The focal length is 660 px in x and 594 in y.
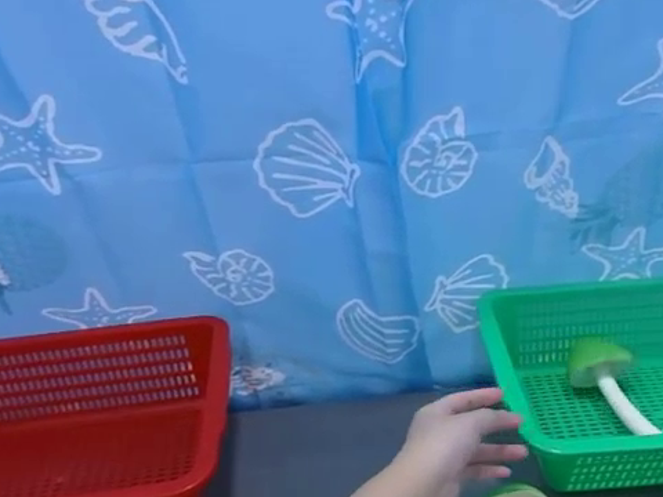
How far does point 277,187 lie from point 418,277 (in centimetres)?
17.6

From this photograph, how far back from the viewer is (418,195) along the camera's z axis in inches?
24.39

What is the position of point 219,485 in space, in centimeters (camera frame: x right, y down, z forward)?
(-11.0, 25.6, 62.5)

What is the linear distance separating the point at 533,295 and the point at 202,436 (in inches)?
15.05

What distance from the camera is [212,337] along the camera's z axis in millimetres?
685

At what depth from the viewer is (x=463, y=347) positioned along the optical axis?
0.72m

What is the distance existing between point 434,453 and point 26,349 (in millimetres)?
533

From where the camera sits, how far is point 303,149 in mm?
592

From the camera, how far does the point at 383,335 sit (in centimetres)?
66.8

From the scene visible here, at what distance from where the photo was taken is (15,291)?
27.56 inches

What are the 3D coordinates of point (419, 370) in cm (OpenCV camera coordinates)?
(9.6, 14.7, 70.3)

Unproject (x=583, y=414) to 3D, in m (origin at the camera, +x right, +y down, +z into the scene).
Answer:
(0.257, 0.186, 0.629)

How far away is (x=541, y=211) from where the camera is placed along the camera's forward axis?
65.6 cm

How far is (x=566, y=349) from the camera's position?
0.71 m

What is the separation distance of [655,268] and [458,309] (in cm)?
22.4

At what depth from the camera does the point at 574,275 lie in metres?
0.69
